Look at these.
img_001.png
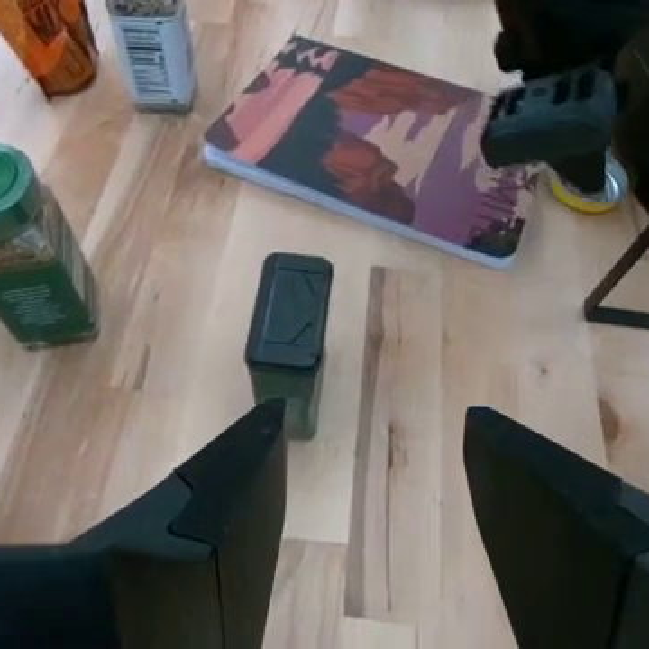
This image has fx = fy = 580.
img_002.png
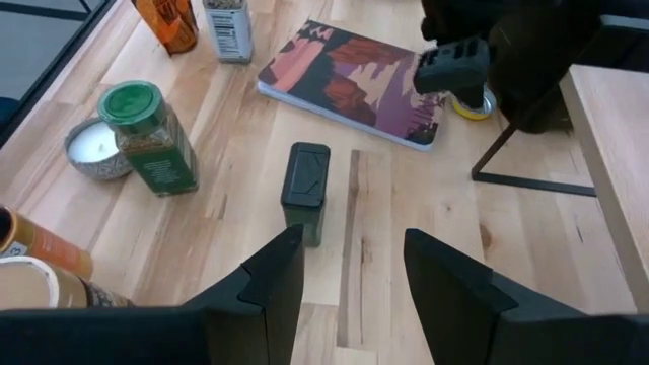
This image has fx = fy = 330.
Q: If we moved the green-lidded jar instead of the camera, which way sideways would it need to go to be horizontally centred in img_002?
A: right
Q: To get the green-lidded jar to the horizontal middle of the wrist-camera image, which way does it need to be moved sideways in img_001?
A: right
